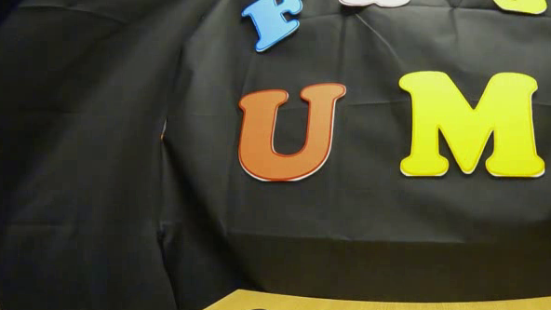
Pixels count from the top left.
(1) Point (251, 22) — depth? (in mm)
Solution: 928mm
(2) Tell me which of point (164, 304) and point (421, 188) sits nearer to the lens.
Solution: point (421, 188)
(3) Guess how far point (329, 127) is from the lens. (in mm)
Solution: 710mm
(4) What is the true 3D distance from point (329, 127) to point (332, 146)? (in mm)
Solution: 57mm
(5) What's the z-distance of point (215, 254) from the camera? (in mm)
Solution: 756mm
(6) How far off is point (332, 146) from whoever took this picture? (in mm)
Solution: 693mm
